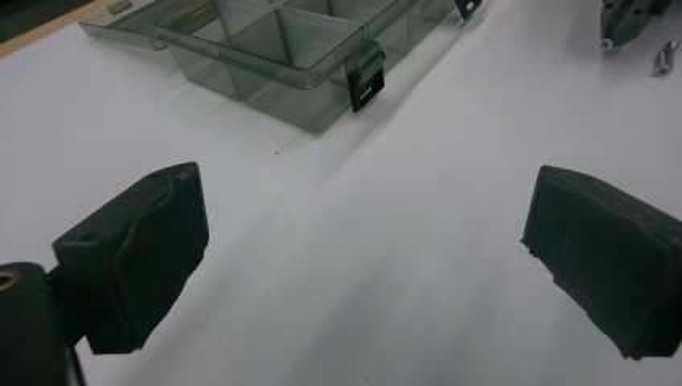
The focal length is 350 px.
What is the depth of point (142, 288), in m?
0.07
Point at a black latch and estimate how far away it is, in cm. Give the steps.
Location: (362, 61)
Endpoints: (365, 45), (365, 105)
Span in pixels = 105 - 45 = 60 px
Actual span: about 3.1 cm
Distance = focal length * actual span / span in pixels = 350 * 3.1 / 60 = 18.1 cm
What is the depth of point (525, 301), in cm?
12.6
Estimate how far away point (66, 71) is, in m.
0.28
